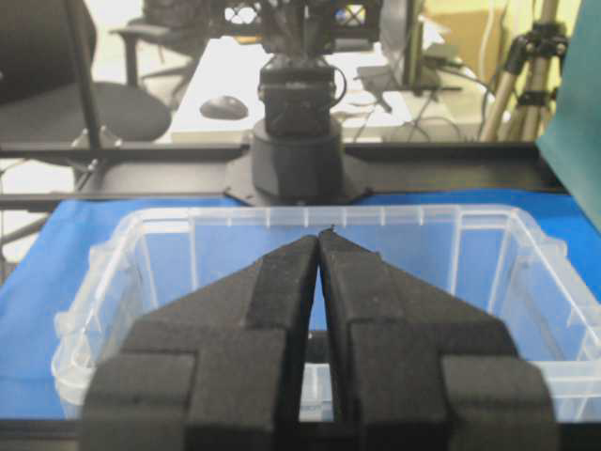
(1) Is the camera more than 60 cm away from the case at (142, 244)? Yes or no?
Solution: no
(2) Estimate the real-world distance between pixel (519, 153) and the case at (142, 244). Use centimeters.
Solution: 61.7 cm
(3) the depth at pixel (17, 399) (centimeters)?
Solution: 50.8 cm
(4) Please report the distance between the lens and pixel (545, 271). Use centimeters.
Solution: 41.3 cm
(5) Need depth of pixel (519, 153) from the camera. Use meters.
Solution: 0.882 m
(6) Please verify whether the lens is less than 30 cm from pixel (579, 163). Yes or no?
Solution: no
